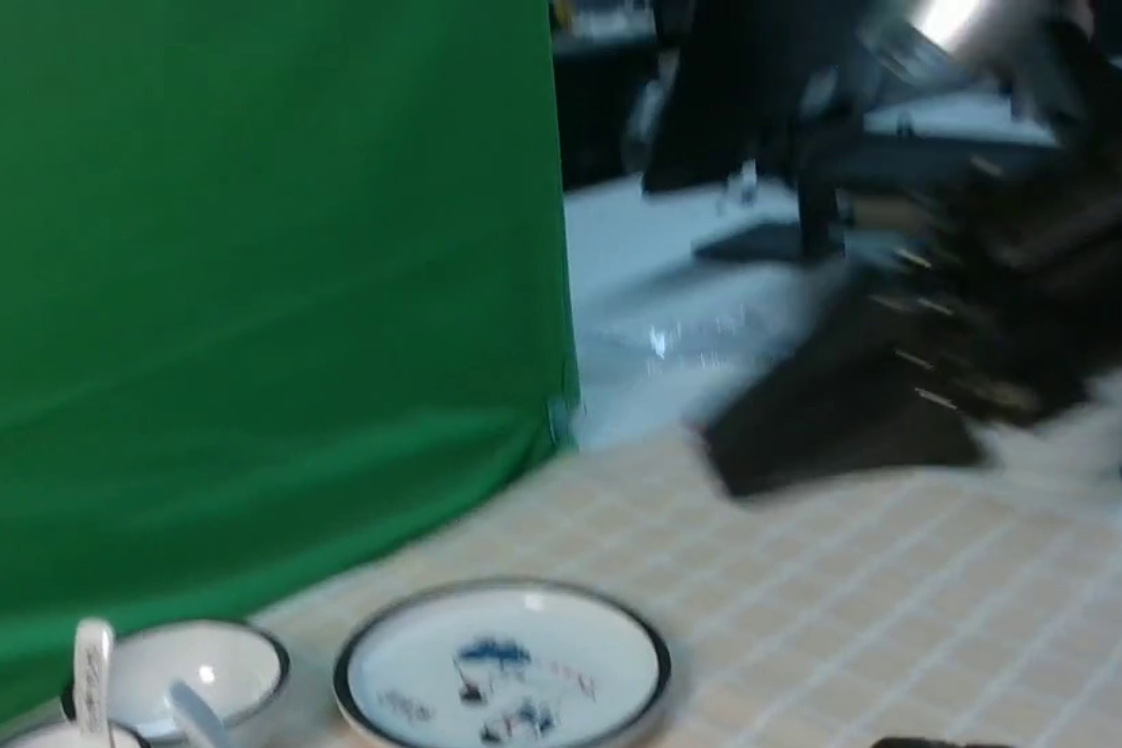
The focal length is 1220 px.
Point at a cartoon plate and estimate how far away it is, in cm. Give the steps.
Pixel: (505, 674)
Endpoints: (334, 678), (670, 678)
Size in pixels = 670 − 334 = 336 px
Physical size ≈ 18.5 cm
Distance from the camera = focal length × physical size ÷ size in pixels = 1220 × 18.5 ÷ 336 = 67.2 cm
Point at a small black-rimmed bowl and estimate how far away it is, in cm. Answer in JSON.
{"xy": [222, 656], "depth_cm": 66.2}
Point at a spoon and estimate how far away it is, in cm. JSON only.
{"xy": [197, 721], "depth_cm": 44.4}
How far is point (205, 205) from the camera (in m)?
0.712
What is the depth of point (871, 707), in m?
0.679
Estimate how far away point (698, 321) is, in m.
1.357
